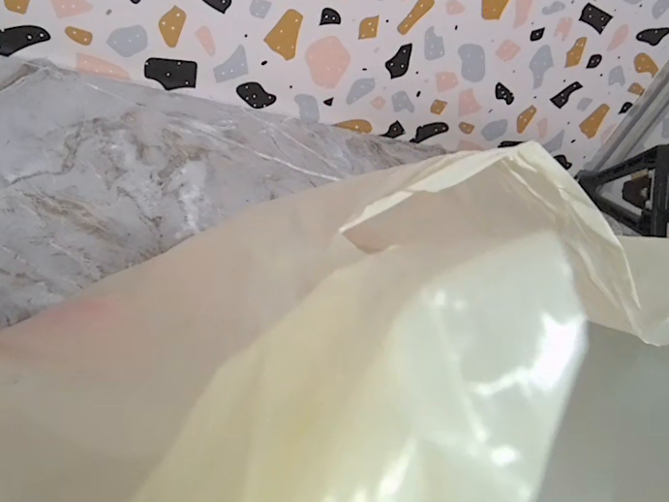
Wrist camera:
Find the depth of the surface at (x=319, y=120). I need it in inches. 30.6 inches from the camera.
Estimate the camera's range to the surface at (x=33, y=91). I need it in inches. Roughly 21.4 inches from the viewpoint.
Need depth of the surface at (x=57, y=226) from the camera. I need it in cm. It's about 45.6 centimetres away.
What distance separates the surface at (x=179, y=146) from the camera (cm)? The camera is 58.4 centimetres from the surface at (x=179, y=146).
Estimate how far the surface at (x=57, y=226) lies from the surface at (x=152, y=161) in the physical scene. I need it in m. Best guess: 0.120 metres.
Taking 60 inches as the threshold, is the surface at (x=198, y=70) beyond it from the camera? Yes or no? No.
